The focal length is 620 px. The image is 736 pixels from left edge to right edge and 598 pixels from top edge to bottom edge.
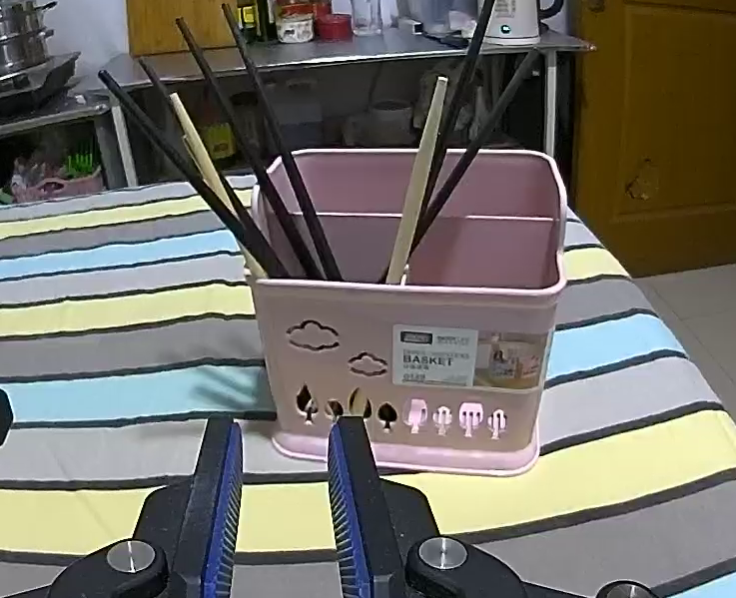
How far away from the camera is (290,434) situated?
0.33 meters

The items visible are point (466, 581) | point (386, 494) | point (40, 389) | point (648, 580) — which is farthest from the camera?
point (40, 389)

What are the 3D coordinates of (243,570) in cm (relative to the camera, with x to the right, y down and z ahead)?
(-5.5, 12.8, 26.4)

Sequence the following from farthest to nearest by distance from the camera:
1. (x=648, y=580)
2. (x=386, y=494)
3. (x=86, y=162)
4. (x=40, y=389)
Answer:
(x=86, y=162) > (x=40, y=389) > (x=648, y=580) > (x=386, y=494)

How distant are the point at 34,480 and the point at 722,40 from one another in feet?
6.10

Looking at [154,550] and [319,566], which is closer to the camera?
[154,550]

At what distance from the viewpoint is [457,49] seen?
1277 mm

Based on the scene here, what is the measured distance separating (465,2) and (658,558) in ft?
4.80

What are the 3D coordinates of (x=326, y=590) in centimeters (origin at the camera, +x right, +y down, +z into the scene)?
(-1.5, 13.1, 25.5)

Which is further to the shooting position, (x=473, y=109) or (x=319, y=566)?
(x=473, y=109)

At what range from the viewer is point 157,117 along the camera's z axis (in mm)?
1509

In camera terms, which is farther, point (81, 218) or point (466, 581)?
point (81, 218)

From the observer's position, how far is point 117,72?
1348 mm

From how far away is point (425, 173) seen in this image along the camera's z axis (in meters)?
0.24

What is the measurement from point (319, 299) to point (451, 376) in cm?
7.3

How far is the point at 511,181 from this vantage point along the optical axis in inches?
12.87

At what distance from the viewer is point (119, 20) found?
152.1 centimetres

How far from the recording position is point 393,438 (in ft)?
1.04

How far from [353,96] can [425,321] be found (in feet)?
4.96

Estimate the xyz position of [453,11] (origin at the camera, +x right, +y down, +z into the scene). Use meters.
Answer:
(0.239, -0.728, 1.447)

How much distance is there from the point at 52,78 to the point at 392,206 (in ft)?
4.38

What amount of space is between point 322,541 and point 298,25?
4.847 ft

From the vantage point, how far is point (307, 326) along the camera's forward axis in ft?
0.94
